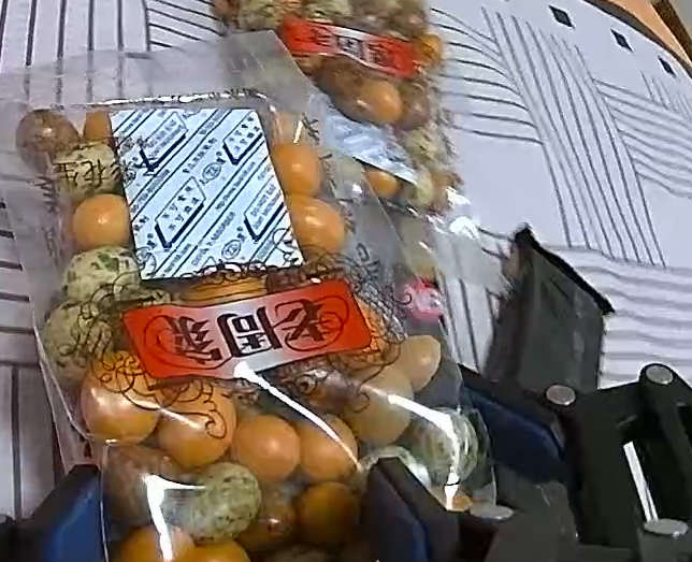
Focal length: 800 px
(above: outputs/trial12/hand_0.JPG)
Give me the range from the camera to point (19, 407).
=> 19.4 cm
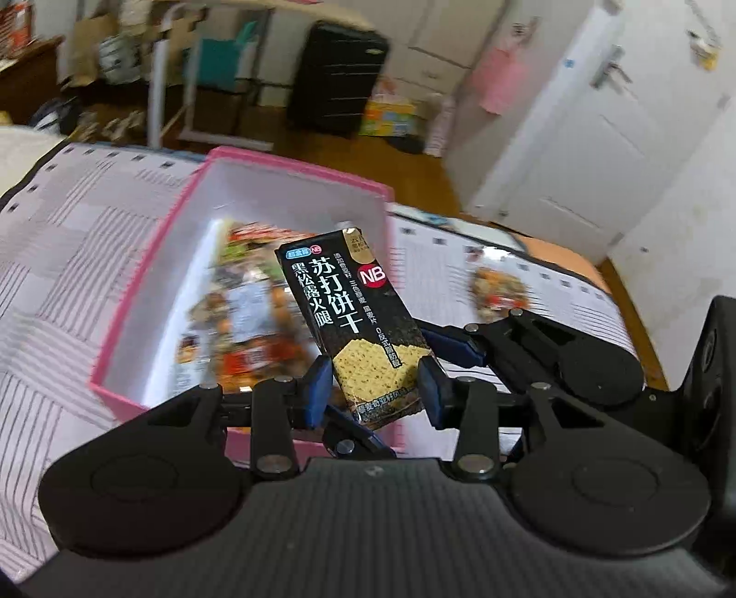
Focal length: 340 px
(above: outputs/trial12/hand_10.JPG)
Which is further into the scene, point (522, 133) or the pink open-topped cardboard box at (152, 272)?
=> point (522, 133)
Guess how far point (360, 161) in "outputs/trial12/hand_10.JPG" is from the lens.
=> 147.6 cm
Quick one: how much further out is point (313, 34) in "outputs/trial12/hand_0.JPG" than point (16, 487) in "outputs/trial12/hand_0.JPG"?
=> 10.9 cm
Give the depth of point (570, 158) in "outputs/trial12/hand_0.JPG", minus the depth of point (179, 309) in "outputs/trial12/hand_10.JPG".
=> 7.3 cm
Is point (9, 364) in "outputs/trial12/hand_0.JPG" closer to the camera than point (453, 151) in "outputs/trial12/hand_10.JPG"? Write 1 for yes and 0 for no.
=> 1
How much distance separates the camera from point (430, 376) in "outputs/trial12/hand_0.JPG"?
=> 17.3 cm
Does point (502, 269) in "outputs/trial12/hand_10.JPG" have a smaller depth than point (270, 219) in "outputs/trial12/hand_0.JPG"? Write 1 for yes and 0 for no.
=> 0
